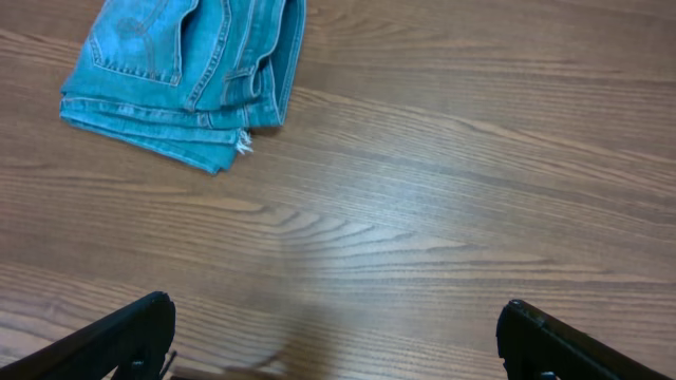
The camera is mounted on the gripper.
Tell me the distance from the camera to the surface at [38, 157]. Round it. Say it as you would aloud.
Sixteen inches.
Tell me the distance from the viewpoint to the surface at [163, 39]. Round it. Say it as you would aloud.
Sixteen inches.
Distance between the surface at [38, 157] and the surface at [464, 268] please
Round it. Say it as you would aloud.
Twenty-one inches.
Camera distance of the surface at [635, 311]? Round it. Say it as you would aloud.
Sixteen inches.
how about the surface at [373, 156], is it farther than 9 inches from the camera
Yes.
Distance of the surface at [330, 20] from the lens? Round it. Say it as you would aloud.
Nineteen inches.
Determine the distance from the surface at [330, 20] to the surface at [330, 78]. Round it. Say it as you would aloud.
Three inches.
